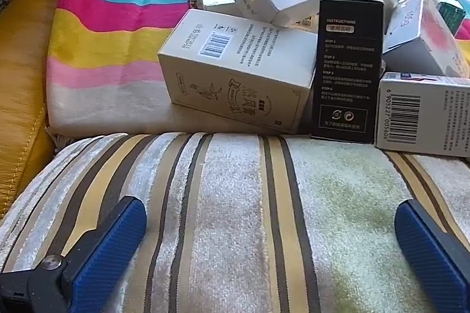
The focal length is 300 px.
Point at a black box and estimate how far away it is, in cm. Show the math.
Position in the image: (348, 69)
Opposite edges: (315, 66), (381, 72)
Size in the image = √((381 − 315)² + (72 − 66)²) = 66 px
Real size ≈ 3.8 cm
Distance from the camera = focal length × real size ÷ size in the image = 300 × 3.8 ÷ 66 = 17.3 cm
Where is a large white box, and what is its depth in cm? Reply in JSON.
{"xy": [237, 69], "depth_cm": 16.7}
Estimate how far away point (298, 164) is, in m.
0.137
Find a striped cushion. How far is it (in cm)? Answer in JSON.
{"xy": [276, 238], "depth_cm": 9.7}
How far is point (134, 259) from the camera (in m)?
0.089
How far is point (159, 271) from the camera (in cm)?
8.4
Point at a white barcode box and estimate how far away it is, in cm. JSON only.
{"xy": [435, 115], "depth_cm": 13.9}
